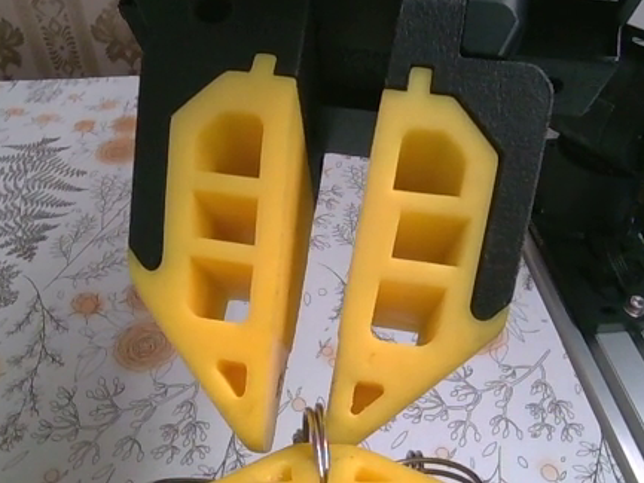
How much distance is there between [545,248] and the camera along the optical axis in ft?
1.328

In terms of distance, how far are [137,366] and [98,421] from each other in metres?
0.039

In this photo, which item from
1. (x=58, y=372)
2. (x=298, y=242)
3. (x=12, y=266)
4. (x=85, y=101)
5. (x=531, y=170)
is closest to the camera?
(x=531, y=170)

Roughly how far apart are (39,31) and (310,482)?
66.7 centimetres

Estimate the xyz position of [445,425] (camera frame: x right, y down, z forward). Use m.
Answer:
(0.067, 0.101, 0.313)

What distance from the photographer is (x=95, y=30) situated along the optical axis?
0.619 metres

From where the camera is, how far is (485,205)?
91mm

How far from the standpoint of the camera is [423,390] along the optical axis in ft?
0.305

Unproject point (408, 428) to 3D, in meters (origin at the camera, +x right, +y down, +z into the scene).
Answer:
(0.047, 0.102, 0.312)

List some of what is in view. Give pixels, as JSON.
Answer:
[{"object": "keyring", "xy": [322, 456]}]

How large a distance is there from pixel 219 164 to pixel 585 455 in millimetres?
281

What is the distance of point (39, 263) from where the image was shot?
1.314 feet

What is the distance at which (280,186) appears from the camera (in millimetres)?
94

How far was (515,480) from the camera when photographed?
291 millimetres

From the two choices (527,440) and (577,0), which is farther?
(527,440)

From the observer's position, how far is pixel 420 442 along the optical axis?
0.306 meters

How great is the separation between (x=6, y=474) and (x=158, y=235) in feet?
0.870

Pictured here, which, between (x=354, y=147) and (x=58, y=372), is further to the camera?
(x=58, y=372)
